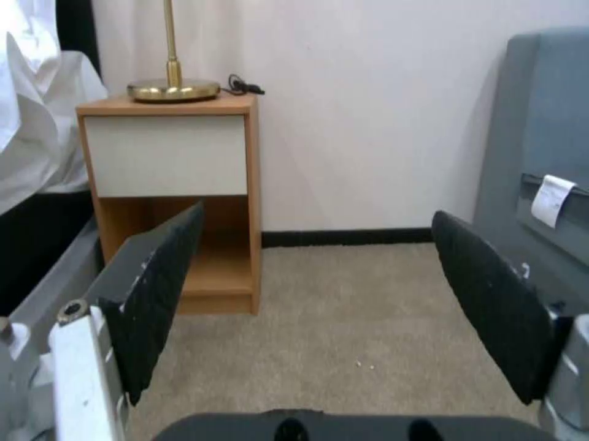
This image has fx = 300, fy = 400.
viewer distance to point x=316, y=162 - 107.2 centimeters
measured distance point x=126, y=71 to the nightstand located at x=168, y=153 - 42.9 centimeters
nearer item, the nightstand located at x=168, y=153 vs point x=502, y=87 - the nightstand located at x=168, y=153
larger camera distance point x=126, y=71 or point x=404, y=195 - point x=404, y=195
